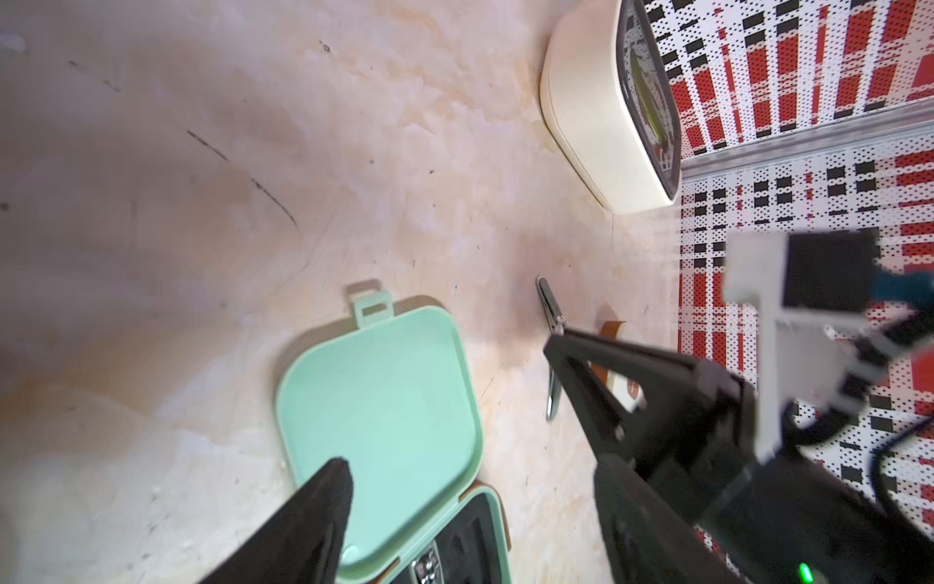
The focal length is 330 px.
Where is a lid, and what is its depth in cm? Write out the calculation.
Position in the image: (374, 398)
Edges: (355, 331), (413, 545)
Span in pixels = sqrt((413 - 355)^2 + (545 - 331)^2) = 222 px
Physical span: about 10.8 cm
Distance = focal length * physical span / span in pixels = 330 * 10.8 / 222 = 16.1 cm
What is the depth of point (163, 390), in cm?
11.3
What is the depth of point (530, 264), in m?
0.278
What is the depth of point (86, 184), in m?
0.102
